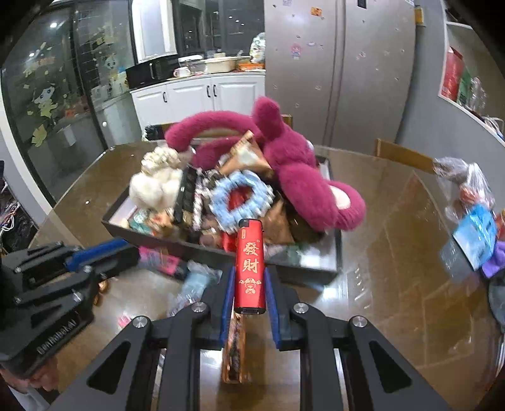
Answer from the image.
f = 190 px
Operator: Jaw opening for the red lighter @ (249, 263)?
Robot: 1.9 cm.
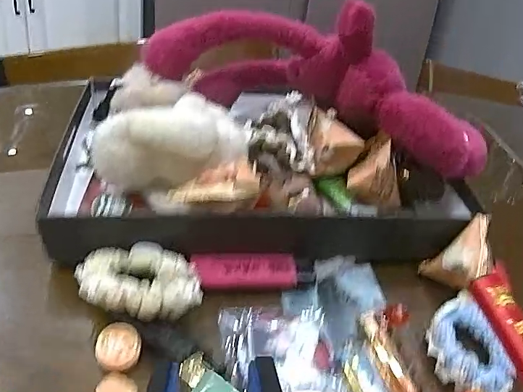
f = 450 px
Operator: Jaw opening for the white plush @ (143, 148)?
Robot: 5.2 cm.
